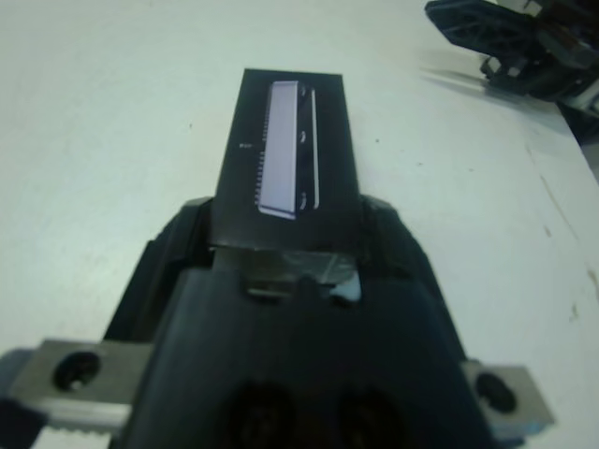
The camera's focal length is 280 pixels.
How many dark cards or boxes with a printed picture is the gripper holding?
The gripper is holding one.

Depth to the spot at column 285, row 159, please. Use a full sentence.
The distance from the camera to the spot at column 285, row 159 is 0.117 m.

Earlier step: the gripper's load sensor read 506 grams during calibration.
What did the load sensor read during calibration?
506 grams

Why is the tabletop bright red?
It isn't red; it's whitish.

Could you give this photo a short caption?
Robot gripper holding a dark printed item

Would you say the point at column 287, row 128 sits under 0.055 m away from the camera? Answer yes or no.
No.

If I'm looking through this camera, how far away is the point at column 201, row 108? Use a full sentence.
Seen from the camera, the point at column 201, row 108 lies at a depth of 0.191 m.

